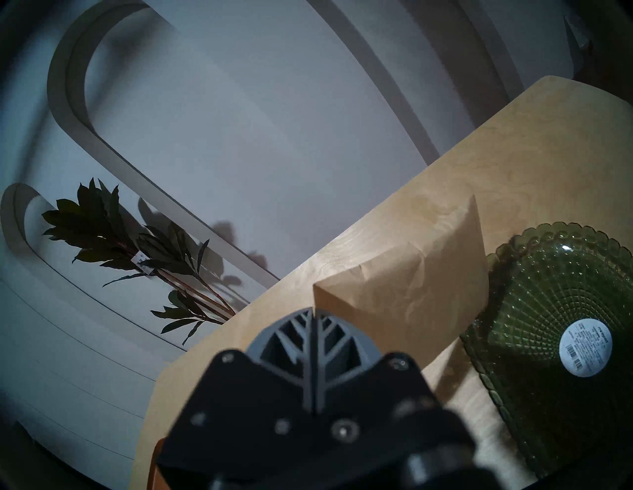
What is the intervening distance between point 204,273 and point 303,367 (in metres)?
1.632

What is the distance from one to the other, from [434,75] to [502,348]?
159.5cm

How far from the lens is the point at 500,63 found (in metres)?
1.120

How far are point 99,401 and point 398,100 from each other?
3.076m

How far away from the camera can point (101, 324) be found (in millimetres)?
1667

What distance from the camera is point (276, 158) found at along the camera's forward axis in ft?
4.555

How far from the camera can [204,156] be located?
1345 mm

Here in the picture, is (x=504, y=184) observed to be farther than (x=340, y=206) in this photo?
No

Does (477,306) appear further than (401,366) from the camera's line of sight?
Yes

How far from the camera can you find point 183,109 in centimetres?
119.7

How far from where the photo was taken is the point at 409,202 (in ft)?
1.185

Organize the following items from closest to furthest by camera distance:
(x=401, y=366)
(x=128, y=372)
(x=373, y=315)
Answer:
(x=401, y=366) → (x=373, y=315) → (x=128, y=372)

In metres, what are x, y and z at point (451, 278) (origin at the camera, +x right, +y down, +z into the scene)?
(0.095, 0.023, 0.158)

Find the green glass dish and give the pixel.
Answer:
[548,308]

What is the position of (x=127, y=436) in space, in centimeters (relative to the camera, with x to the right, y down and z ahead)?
(-152.1, 157.9, 151.1)

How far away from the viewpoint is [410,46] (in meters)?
1.145

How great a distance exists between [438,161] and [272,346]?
397 mm

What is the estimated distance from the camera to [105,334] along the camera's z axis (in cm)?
170.3
